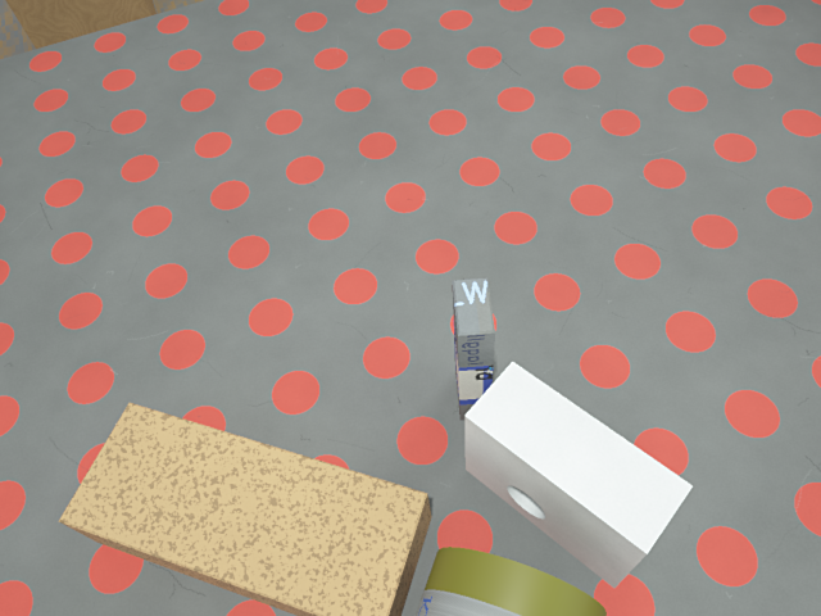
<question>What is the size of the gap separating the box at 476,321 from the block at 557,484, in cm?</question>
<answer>0.7</answer>
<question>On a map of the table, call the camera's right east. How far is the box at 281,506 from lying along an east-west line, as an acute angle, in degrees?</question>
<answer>18</answer>
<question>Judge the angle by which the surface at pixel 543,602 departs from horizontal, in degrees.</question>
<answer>17</answer>
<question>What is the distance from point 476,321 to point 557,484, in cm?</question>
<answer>6.4</answer>
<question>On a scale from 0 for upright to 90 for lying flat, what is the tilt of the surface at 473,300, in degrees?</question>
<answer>90</answer>
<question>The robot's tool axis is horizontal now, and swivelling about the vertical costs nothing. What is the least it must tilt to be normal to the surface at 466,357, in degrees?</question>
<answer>0</answer>
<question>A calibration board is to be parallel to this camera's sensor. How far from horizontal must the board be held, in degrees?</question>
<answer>33</answer>
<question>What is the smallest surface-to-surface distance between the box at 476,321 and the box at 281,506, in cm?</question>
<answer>4.7</answer>
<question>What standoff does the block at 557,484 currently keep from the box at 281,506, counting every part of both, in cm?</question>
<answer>2.6</answer>
